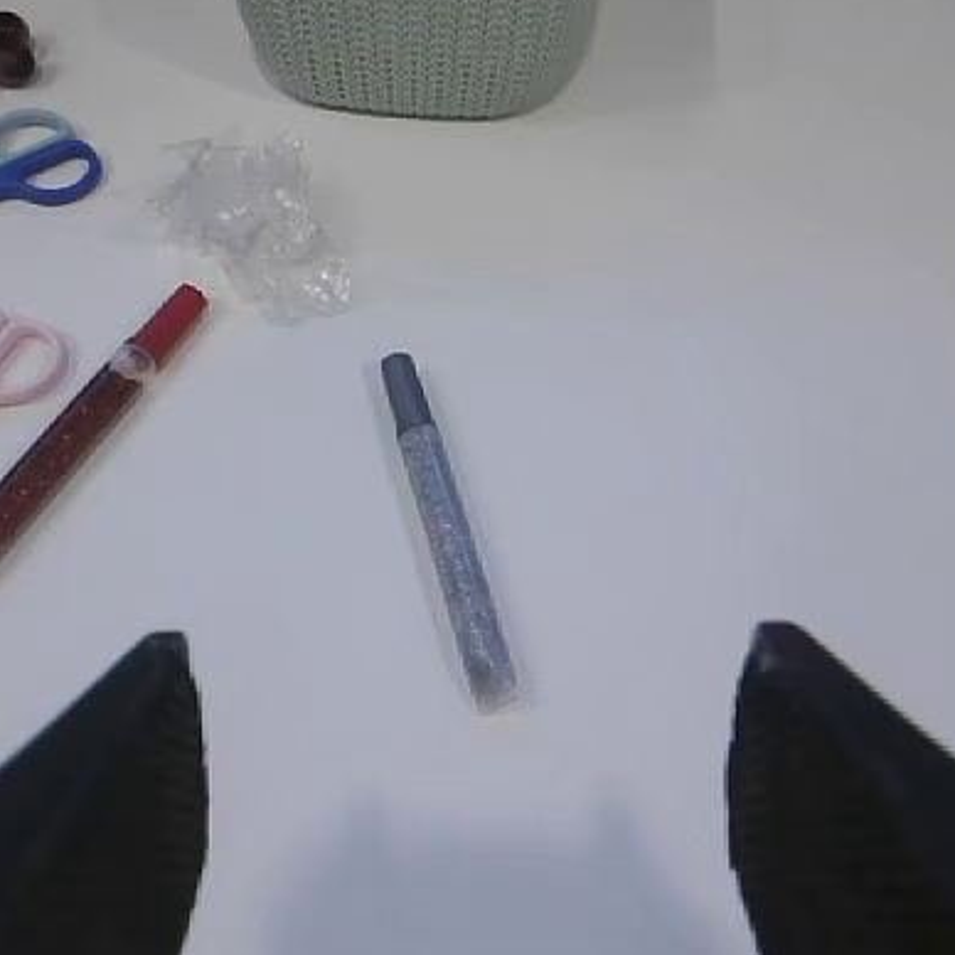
- forward gap from the fingertips along the gripper's pointing direction to the silver glue (cm): 22.7
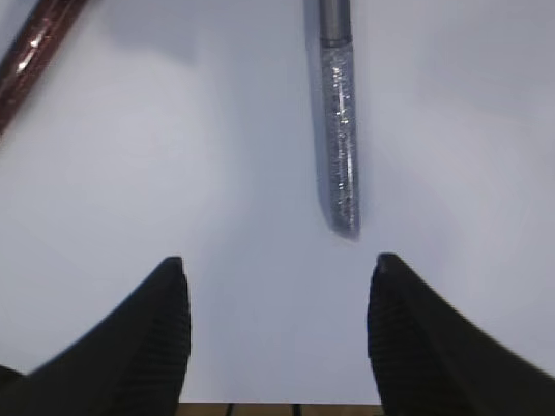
- forward gap from the fingertips along the gripper's pointing direction to the silver glitter glue pen at (338, 94) (cm): 11.5
